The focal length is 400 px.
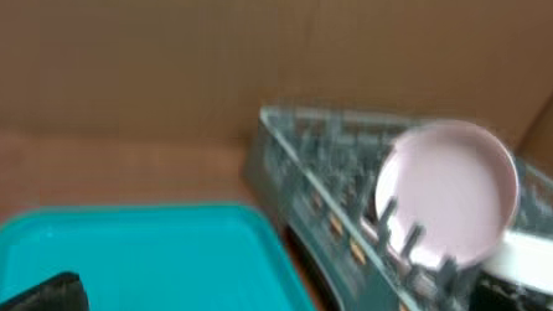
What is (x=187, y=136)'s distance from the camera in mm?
685

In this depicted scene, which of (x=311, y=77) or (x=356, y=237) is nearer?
(x=356, y=237)

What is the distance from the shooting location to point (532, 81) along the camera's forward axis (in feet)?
2.930

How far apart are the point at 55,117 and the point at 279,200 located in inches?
14.03

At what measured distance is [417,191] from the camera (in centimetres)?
54.4

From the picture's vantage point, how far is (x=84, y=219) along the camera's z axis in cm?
45.9

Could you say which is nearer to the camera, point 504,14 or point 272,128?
point 272,128

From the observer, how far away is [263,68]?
0.662 metres

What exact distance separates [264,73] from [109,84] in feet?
0.789

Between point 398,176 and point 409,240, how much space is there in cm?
10.4

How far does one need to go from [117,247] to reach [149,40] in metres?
0.300

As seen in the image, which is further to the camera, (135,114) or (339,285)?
(135,114)

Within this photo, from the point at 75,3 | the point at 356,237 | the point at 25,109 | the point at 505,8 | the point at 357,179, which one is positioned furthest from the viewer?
the point at 505,8

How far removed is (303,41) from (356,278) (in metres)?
0.400

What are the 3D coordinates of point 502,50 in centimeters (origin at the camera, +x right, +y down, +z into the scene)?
(46.4, -21.6, 81.6)

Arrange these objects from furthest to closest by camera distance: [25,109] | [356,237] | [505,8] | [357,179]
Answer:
1. [505,8]
2. [357,179]
3. [25,109]
4. [356,237]

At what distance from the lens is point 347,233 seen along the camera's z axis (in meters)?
0.426

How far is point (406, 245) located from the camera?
49.3 cm

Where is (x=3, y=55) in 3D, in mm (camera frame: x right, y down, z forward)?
(-362, -133, 530)

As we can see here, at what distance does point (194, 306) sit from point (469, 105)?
0.735m

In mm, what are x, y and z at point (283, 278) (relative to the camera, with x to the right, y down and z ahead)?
(8, 140, 461)

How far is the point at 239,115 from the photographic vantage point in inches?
27.38

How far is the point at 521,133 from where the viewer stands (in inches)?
38.66
